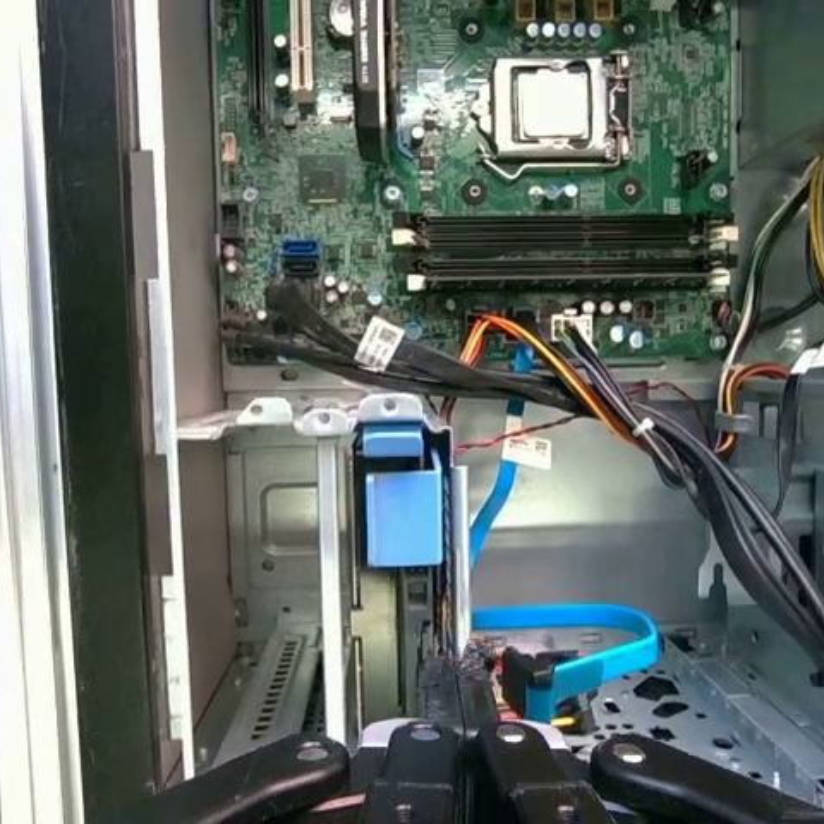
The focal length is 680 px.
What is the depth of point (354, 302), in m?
0.32
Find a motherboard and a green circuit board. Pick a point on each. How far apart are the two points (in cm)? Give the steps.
Motherboard: pixel (438, 162), depth ≈ 31.8 cm
Green circuit board: pixel (294, 172), depth ≈ 31.5 cm
Gap across the image ≈ 6.7 cm
Depth gap = 31.8 - 31.5 = 0.3 cm
Distance = sqrt(gap across the image^2 + depth gap^2) = sqrt(6.7^2 + 0.3^2) = 6.7 cm
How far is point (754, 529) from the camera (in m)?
0.25
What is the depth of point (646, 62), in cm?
31.9
